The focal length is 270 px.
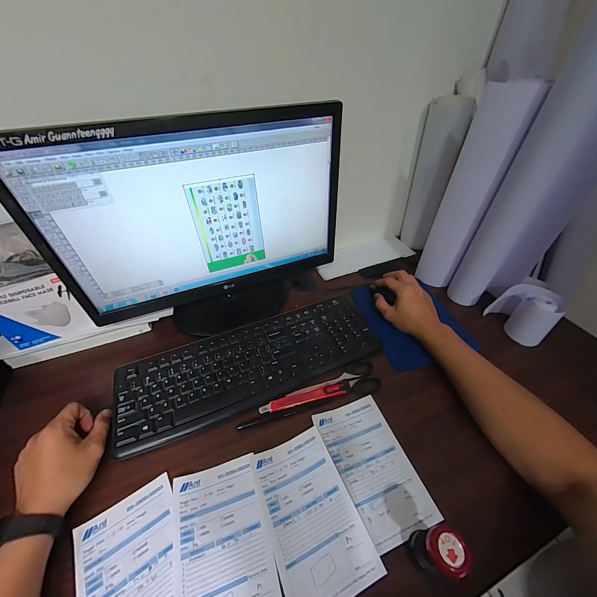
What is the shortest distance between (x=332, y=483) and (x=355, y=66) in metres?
0.820

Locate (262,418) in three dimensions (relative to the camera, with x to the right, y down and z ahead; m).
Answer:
(-0.053, 0.179, 0.398)

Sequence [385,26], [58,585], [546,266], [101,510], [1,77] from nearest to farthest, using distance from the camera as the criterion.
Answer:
1. [58,585]
2. [101,510]
3. [1,77]
4. [385,26]
5. [546,266]

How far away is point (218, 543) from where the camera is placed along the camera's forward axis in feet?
0.995

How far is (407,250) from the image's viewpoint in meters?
0.707

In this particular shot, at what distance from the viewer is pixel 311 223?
483 millimetres

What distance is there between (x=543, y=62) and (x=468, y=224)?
28.1 cm

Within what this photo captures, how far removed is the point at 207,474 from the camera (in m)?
0.350

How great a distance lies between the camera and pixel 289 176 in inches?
16.36

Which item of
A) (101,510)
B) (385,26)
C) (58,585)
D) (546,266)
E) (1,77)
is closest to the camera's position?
(58,585)

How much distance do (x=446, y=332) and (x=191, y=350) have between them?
0.443 m

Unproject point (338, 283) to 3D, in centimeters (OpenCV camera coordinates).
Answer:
(9.5, -3.6, 63.4)

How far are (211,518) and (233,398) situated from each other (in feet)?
0.469

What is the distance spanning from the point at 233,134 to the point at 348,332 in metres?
0.361

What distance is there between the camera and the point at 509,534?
12.57 inches

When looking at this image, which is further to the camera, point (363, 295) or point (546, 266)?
point (546, 266)

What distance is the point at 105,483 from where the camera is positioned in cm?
34.0

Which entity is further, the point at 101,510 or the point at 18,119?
the point at 18,119

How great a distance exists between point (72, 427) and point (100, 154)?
0.342 metres

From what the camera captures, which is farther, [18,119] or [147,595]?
[18,119]

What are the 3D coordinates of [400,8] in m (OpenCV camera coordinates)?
(0.200, -0.570, 0.523)

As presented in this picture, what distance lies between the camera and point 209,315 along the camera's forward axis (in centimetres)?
56.0

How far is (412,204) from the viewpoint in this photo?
0.670 meters
